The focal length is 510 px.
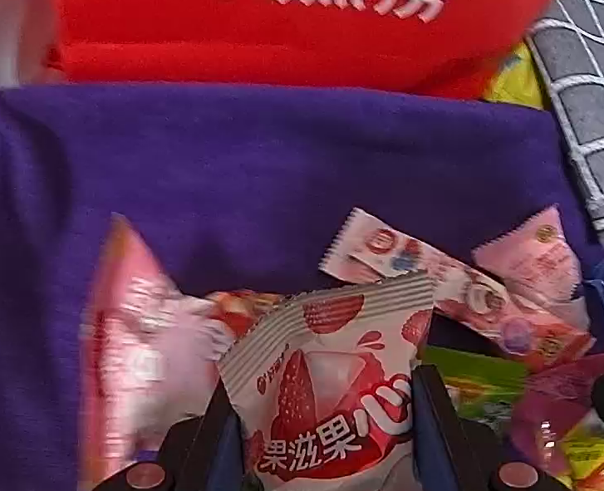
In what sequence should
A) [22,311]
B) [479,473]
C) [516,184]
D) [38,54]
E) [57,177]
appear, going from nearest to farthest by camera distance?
1. [479,473]
2. [22,311]
3. [57,177]
4. [38,54]
5. [516,184]

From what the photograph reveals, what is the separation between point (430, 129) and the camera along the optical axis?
24.7 centimetres

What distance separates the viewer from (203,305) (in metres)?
0.145

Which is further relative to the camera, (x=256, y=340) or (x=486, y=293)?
(x=486, y=293)

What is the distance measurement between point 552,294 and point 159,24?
212 millimetres

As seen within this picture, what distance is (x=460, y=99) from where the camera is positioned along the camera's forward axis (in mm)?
267

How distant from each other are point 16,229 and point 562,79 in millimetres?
278

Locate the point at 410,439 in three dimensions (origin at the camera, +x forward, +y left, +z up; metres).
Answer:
(0.109, -0.024, -0.044)

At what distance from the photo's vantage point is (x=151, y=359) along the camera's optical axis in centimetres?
12.9

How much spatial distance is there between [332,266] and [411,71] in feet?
0.347

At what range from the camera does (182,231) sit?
0.697 feet

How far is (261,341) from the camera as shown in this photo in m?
0.112

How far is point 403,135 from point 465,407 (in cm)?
14.4

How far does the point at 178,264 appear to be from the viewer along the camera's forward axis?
20.7cm

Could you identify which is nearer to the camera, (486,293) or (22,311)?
(22,311)

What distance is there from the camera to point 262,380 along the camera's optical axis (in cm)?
10.9

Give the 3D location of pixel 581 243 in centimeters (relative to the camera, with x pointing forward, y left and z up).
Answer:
(24.6, -15.0, 0.1)
